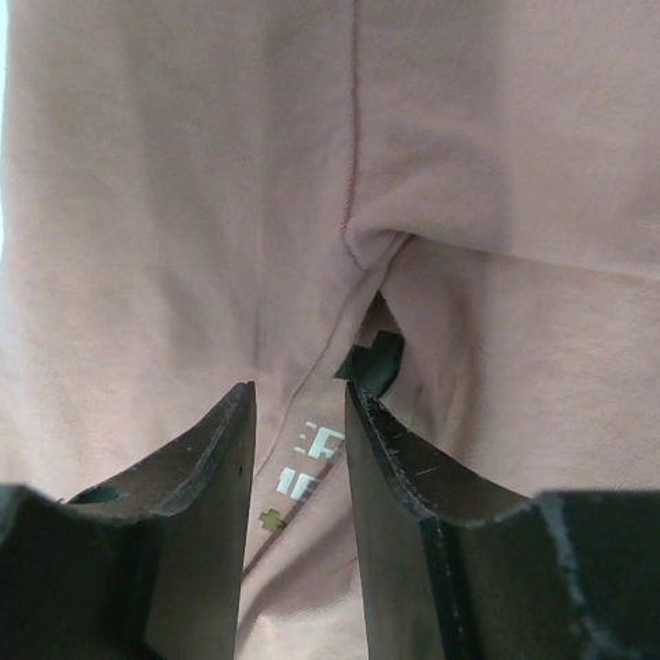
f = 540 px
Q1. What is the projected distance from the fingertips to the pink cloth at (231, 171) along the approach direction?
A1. 0.045 m

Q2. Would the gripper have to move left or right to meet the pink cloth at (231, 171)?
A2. left

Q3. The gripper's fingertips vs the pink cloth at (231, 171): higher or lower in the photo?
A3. lower

